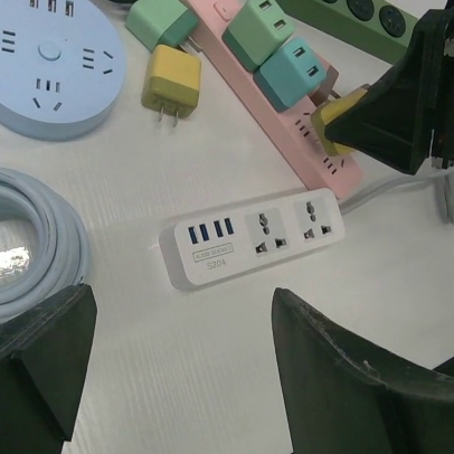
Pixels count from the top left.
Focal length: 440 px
Counting objects from the left edge of the photo, would the green plug at pixel (x=159, y=20) be counted before the teal plug at pixel (x=293, y=73)?
a) yes
b) no
Answer: a
From the camera's angle, does the teal plug at pixel (x=293, y=73) head right if it's pushed at the yellow plug at pixel (x=171, y=91)?
a) no
b) yes
Answer: a
